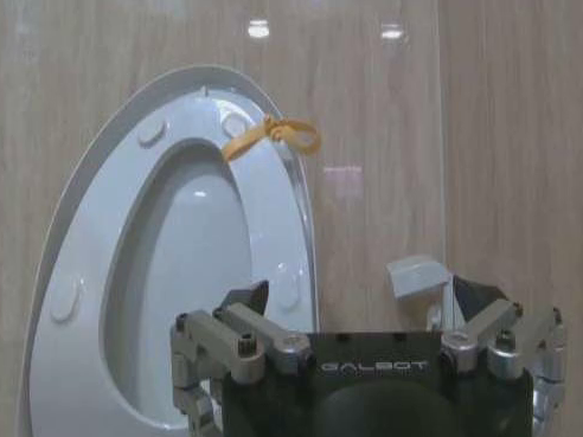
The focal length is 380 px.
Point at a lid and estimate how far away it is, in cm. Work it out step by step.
Pixel: (167, 263)
Opposite edges: (42, 259), (313, 259)
Apparent size = 313 - 42 = 271 px
Physical size: about 40.5 cm
Depth = focal length * physical size / apparent size = 380 * 40.5 / 271 = 56.8 cm
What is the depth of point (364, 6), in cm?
95.6
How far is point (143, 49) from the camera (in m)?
0.906
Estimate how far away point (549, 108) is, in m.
0.497
